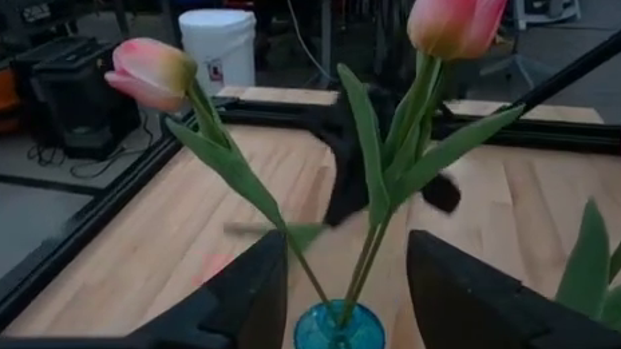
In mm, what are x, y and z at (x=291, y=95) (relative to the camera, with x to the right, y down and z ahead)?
(-41, -166, 916)

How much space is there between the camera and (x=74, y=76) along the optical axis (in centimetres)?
219.0

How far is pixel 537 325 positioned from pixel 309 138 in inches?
28.09

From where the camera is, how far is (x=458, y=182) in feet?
2.095

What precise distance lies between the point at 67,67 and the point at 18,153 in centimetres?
72.7

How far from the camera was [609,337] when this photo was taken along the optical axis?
2.29 inches

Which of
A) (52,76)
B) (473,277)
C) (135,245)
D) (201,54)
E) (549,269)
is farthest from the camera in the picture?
(201,54)

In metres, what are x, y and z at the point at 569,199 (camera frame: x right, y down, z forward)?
(0.357, 0.035, 0.592)

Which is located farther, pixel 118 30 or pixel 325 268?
pixel 118 30

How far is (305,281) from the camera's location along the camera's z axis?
1.583ft

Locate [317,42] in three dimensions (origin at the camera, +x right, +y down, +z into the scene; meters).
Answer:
(0.055, -0.992, 3.253)

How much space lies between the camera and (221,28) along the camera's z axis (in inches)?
98.42

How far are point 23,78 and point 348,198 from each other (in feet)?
8.451

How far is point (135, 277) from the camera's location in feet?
1.625

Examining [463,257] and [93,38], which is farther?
[93,38]

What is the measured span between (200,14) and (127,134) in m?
0.855

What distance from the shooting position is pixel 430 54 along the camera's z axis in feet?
0.746

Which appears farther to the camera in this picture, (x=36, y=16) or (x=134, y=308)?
(x=36, y=16)

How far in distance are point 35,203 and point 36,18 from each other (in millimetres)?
2057

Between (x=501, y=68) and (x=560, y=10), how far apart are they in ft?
1.701

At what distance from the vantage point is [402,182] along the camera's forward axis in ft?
0.863

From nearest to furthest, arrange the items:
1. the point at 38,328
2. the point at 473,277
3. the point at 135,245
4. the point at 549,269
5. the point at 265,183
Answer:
the point at 473,277
the point at 38,328
the point at 549,269
the point at 135,245
the point at 265,183

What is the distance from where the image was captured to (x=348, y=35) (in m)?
3.516
